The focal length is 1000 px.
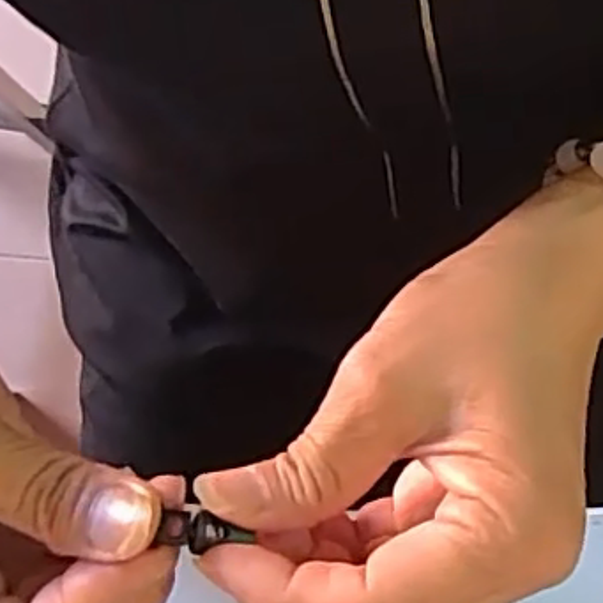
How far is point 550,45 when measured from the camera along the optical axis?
1.183 feet

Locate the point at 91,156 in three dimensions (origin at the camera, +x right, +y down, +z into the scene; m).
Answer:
(-0.103, -0.072, 0.506)

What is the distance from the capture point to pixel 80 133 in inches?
19.82

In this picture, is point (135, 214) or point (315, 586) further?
point (135, 214)

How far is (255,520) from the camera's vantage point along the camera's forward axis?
0.247 m

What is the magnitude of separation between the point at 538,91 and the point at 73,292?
0.979 feet

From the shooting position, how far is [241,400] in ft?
1.659

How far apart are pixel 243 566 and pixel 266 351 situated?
27.0cm

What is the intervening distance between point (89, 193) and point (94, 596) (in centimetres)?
32.8

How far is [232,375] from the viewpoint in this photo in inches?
20.02

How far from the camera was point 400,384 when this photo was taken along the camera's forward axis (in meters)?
0.239

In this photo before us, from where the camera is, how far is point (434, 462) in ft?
0.801

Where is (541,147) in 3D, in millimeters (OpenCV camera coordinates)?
(90, -58, 368)

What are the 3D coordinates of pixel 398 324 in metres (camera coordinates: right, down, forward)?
(0.024, 0.006, 0.245)

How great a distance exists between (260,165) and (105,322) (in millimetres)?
186

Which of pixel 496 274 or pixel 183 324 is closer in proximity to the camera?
pixel 496 274

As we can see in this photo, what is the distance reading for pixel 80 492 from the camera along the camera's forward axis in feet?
0.811

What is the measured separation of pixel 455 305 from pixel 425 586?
67 mm

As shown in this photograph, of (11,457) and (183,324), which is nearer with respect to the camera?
(11,457)

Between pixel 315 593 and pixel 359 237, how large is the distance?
0.822 feet

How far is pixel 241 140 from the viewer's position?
368mm
